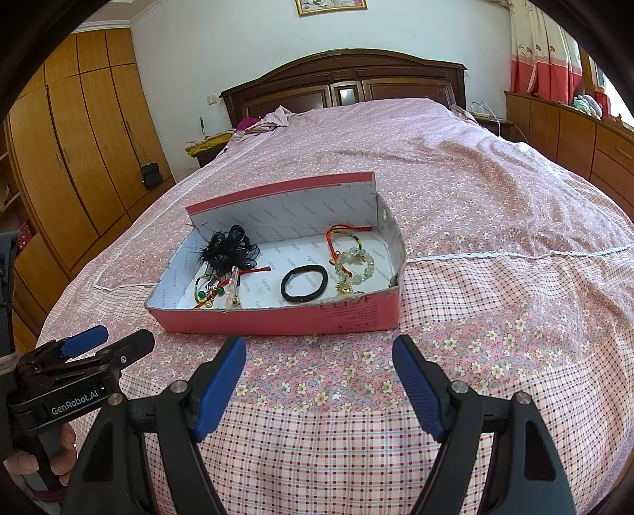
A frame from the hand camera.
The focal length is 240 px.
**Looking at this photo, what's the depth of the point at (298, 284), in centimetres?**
26.9

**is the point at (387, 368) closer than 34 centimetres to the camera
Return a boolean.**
true

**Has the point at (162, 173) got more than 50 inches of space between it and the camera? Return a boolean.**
true

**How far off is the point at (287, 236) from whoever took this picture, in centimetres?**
34.5

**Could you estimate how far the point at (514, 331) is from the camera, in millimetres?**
150

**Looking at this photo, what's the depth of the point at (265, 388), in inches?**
7.2

